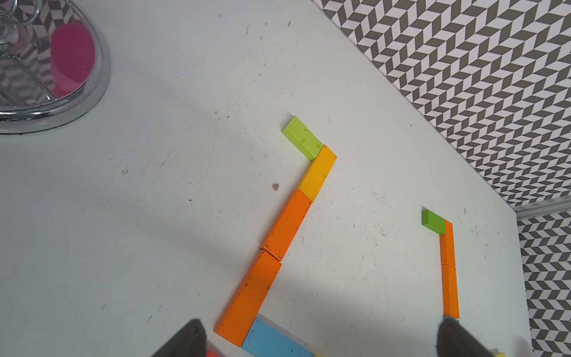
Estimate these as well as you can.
Roughly how far is the spot at (134, 97) from the spot at (87, 139) in the actual scene? Tell me briefly.

roughly 6.3 cm

What is the true 3D distance from the spot at (52, 21) to the spot at (567, 275)? Tell me briefly.

About 113.3 cm apart.

What depth would a depth sensor at the camera report for the spot at (134, 97)? Tell me briefly.

Roughly 30.3 cm from the viewpoint.

Estimate the distance from the camera to the spot at (446, 40). Tell me briefly.

50.3 cm from the camera.

Where along the depth axis is the spot at (52, 21), counting from the camera? Tell me briefly.

Maybe 26.6 cm.

Depth to the spot at (87, 139), please. Tell me briefly.

Roughly 27.1 cm.

Is the spot at (563, 316) less than 30 cm away from where the picture was taken? (yes/no)

no

